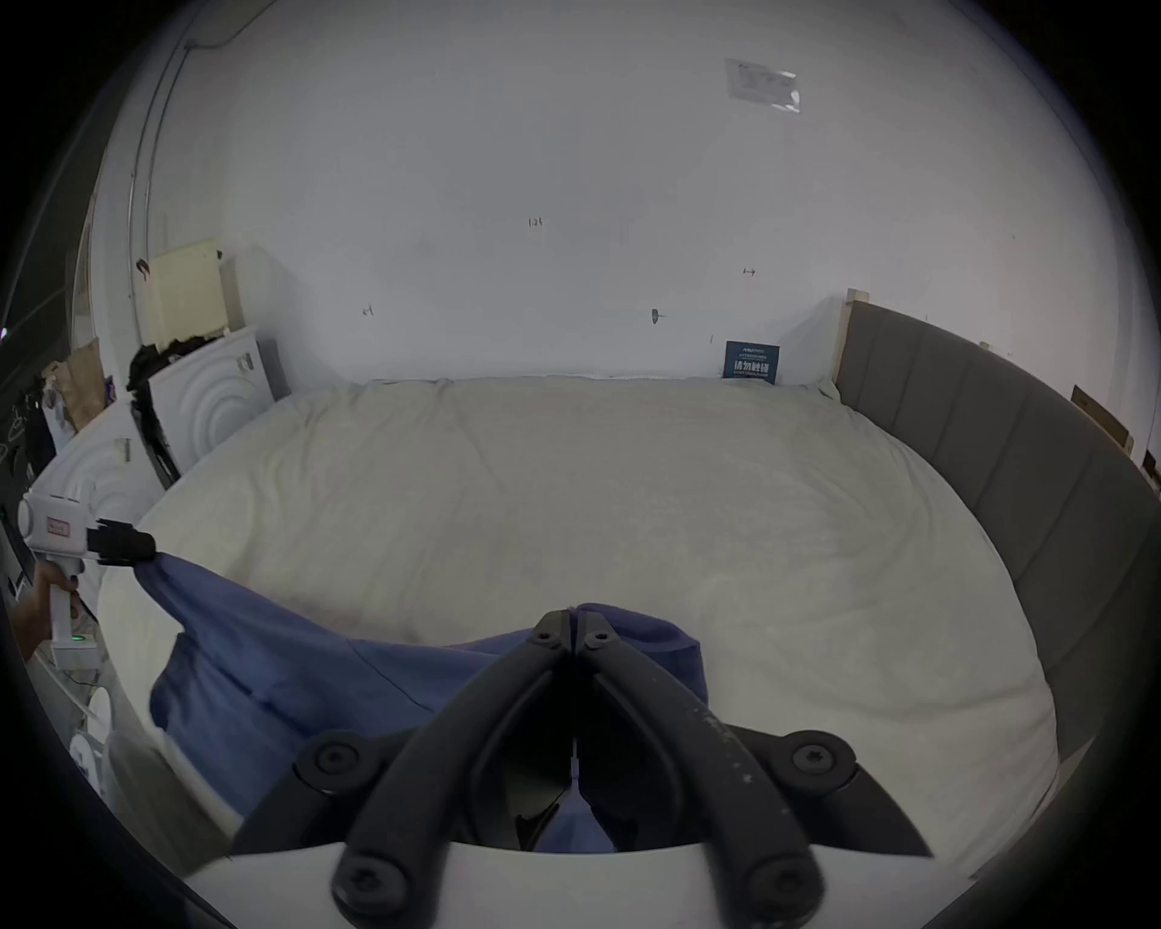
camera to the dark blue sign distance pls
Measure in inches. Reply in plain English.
It's roughly 37.5 inches from the lens.
